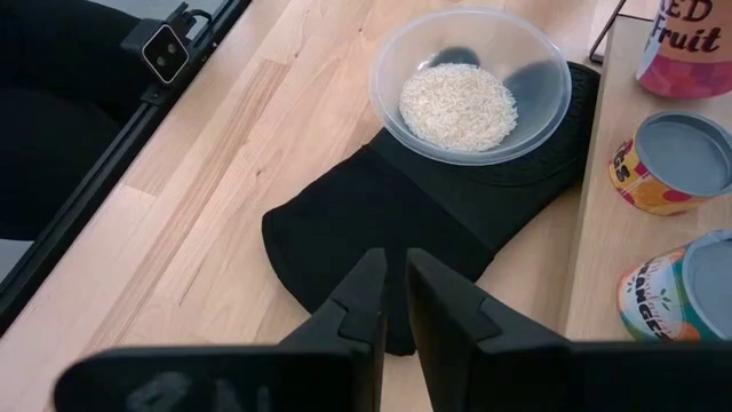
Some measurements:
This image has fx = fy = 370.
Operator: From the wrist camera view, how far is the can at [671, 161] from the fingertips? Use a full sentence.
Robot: The can at [671, 161] is located 0.238 metres from the end effector's fingertips.
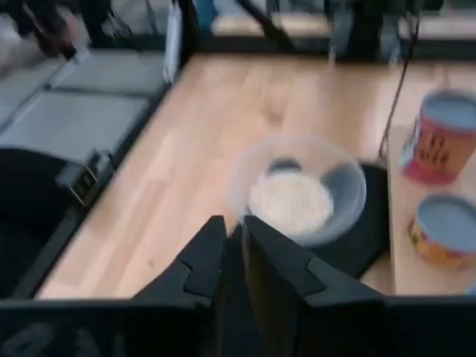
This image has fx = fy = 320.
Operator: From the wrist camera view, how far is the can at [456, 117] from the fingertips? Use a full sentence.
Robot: The can at [456, 117] is located 0.321 metres from the end effector's fingertips.
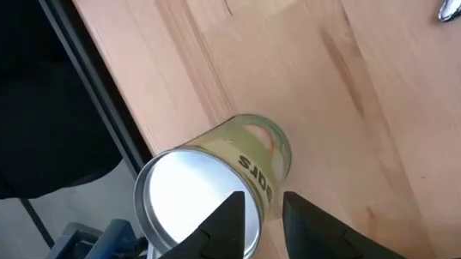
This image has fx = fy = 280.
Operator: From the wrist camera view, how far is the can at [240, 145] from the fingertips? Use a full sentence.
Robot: The can at [240, 145] is located 0.044 metres from the end effector's fingertips.
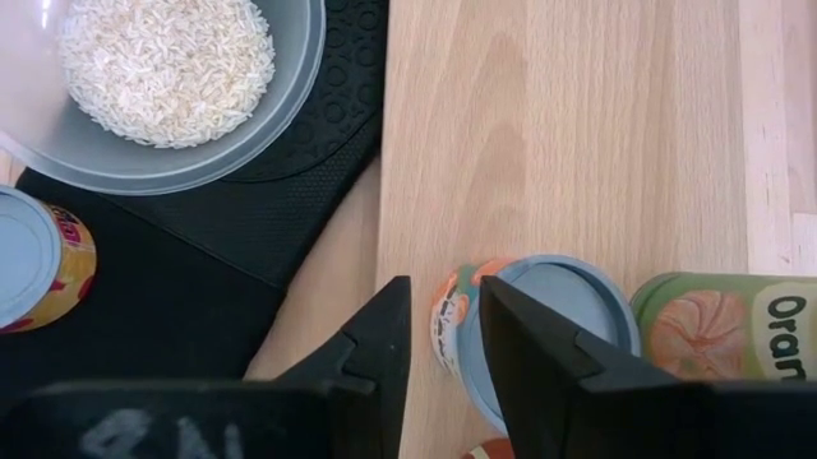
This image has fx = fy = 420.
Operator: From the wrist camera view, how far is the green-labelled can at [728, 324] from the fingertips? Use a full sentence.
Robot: The green-labelled can at [728, 324] is located 0.120 metres from the end effector's fingertips.
